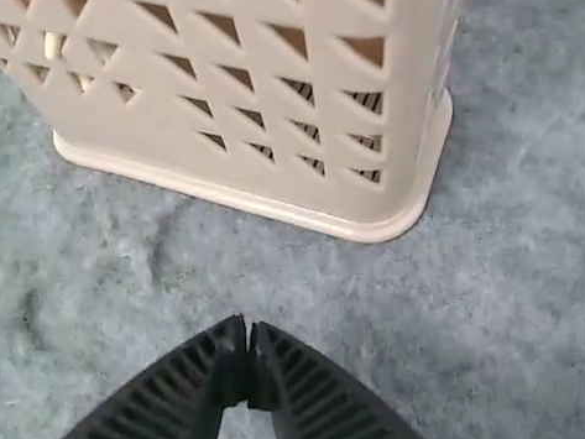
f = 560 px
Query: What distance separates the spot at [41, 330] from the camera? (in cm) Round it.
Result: Somewhere near 19 cm.
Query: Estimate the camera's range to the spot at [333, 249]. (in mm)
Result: 187 mm.
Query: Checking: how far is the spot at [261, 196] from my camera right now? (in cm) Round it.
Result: The depth is 20 cm.
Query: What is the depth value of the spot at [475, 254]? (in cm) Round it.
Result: Somewhere near 18 cm.
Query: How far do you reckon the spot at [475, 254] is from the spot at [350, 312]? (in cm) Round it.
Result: Just about 4 cm.
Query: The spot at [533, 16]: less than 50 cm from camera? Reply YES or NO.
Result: YES.
